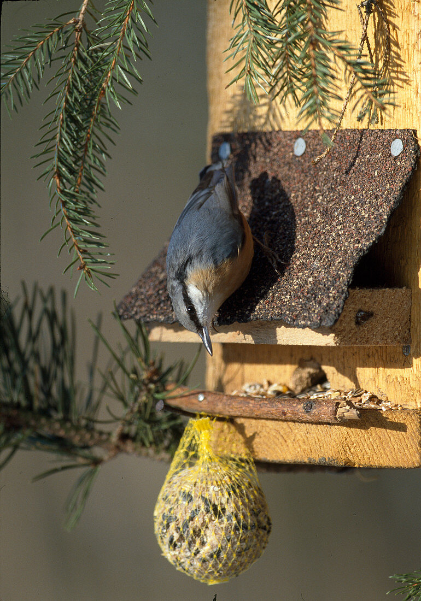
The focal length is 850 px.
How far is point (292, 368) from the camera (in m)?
0.584
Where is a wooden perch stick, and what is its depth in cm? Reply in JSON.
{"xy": [262, 406], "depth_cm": 52.0}
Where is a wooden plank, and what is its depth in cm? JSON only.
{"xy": [348, 331], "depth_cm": 48.3}
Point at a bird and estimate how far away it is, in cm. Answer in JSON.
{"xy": [208, 252], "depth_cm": 52.4}
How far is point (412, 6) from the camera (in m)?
0.494
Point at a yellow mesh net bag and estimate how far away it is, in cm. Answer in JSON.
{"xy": [211, 509], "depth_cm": 50.2}
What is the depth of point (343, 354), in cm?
54.5
